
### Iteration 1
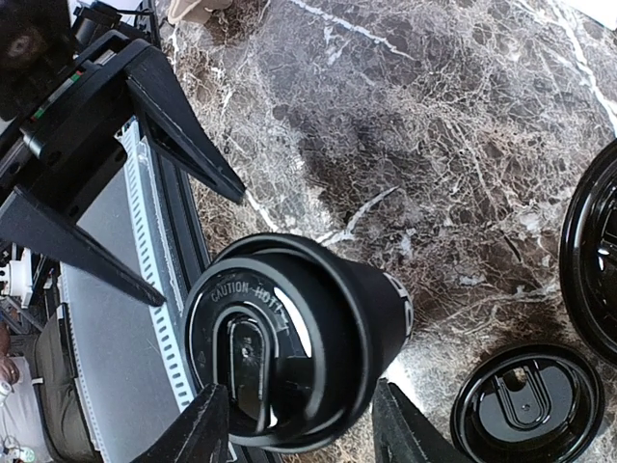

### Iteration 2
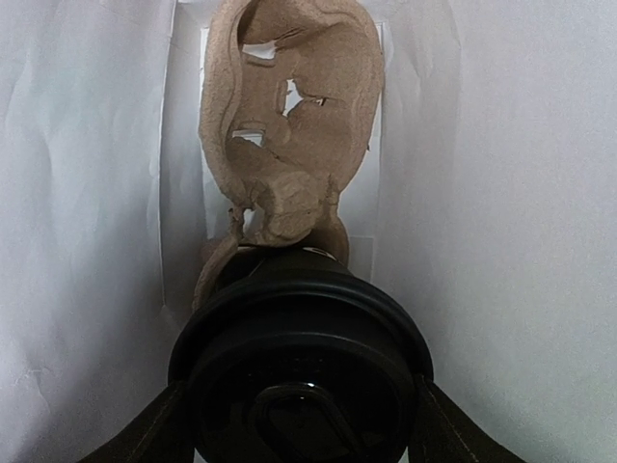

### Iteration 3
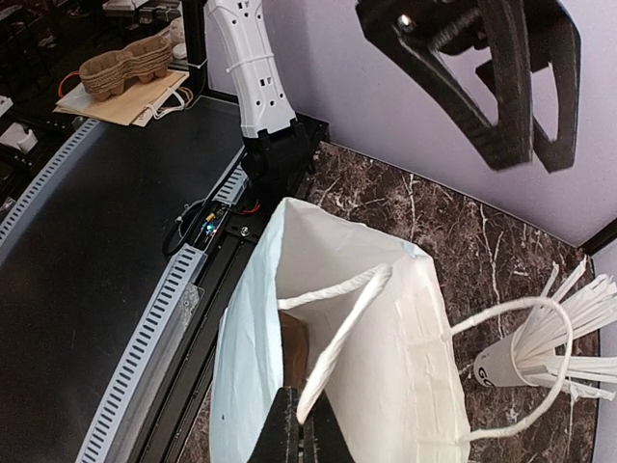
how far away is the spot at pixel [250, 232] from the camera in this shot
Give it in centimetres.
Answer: 50.2
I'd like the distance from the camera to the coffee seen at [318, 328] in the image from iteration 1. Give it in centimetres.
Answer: 9.6
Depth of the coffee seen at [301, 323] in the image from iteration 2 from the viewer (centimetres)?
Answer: 7.7
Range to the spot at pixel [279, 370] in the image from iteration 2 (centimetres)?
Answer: 7.5
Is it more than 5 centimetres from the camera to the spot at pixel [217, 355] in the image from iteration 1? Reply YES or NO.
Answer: YES
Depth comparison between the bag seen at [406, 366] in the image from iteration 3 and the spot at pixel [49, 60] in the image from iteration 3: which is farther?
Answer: spot at pixel [49, 60] in the image from iteration 3
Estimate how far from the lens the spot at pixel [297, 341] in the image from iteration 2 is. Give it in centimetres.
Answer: 7.4
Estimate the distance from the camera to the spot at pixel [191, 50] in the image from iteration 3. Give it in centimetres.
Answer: 58.0
